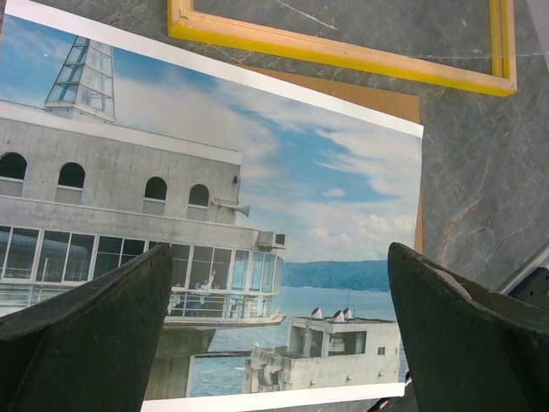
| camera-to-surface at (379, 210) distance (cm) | 38.9 |
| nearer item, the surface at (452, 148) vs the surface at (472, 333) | surface at (472, 333) |
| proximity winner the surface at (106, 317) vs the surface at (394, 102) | surface at (106, 317) |
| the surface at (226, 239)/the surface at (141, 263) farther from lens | surface at (226, 239) |
